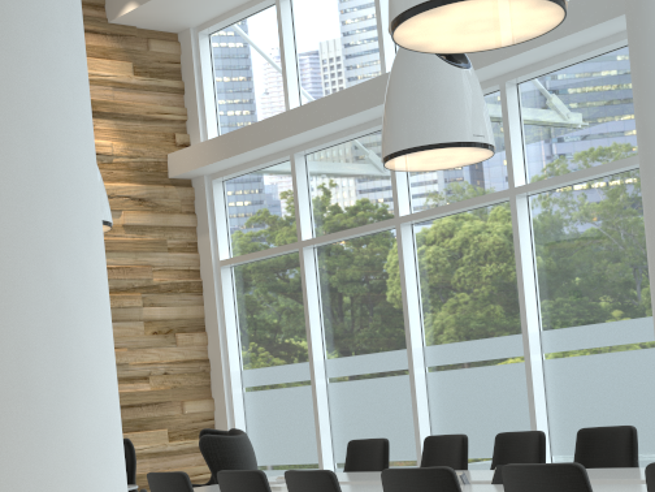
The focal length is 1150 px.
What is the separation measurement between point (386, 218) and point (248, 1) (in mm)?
3394

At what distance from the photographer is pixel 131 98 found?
14.7 m

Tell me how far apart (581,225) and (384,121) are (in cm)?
280

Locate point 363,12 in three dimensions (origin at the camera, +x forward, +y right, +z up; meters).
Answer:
(13.17, 0.40, 2.54)

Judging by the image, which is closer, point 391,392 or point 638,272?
point 638,272

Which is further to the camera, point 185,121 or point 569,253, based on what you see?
point 185,121

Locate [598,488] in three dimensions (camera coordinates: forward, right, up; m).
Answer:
(5.88, 1.42, -1.26)

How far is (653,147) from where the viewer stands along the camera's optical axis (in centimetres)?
920

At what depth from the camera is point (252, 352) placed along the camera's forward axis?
14.4m

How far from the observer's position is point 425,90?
8.72 meters

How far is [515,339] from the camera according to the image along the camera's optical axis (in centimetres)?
1141

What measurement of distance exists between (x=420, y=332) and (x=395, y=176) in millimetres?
1680

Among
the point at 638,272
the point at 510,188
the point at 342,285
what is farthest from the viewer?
the point at 342,285

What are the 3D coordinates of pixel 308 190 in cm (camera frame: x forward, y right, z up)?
(1377, -22, 64)

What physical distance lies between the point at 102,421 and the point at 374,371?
9005mm

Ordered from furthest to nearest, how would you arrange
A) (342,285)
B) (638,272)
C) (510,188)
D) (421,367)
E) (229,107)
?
(229,107), (342,285), (421,367), (510,188), (638,272)

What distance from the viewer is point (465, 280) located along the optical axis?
11.9 metres

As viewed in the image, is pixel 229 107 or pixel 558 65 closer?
pixel 558 65

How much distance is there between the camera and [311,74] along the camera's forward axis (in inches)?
542

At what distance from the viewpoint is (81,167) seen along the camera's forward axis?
4152 millimetres

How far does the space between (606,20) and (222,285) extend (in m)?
6.36

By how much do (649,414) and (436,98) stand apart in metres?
3.64

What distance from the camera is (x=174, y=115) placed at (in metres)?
15.0
